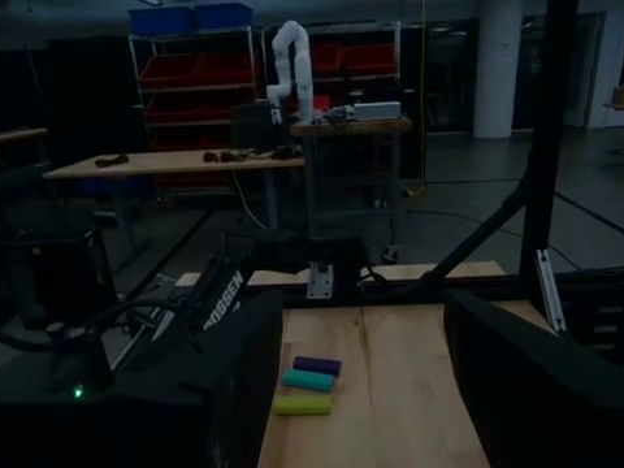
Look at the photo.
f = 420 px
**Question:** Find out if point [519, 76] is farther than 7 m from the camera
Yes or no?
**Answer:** no

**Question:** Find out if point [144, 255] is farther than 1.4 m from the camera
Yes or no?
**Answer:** yes

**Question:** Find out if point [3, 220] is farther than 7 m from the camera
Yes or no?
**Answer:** no

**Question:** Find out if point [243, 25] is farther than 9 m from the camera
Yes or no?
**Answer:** no

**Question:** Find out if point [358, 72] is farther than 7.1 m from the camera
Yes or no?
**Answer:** no

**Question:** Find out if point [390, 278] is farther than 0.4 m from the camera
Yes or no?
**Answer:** yes

